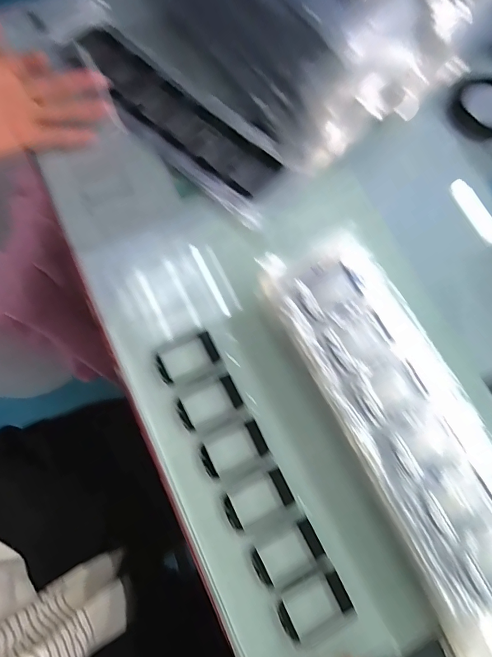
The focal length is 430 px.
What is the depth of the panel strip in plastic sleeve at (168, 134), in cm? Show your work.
Edge pixels: (74, 42), (261, 192)
Real span ≈ 22.8 cm
Span in the image = √((261 - 74)² + (192 - 42)²) = 240 px
Distance = focal length · real span / span in the image = 430 · 22.8 / 240 = 40.9 cm
